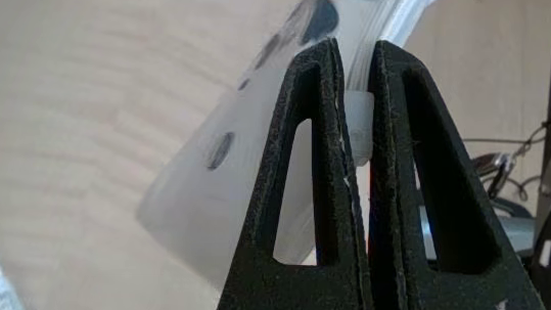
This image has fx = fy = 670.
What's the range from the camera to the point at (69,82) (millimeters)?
287 millimeters
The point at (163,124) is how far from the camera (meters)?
0.288 meters
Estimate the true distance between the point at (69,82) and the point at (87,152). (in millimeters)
35 millimeters
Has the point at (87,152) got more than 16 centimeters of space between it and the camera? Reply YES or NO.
YES
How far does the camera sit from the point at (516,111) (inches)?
53.8 inches
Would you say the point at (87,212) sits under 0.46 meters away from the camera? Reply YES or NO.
YES
